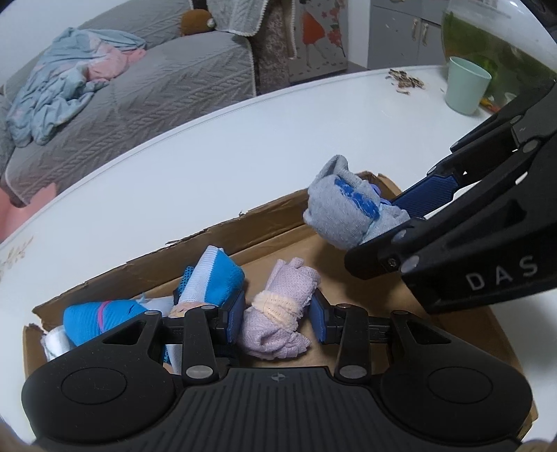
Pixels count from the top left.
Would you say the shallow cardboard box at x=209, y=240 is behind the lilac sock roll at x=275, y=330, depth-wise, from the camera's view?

Yes

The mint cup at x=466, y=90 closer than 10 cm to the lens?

No

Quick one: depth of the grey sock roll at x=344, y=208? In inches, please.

4.7 in

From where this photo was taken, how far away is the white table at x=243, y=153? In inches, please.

10.7 in

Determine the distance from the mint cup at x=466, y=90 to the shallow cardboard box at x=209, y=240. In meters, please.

0.404 m

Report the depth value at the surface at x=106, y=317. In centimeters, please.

13.5 cm

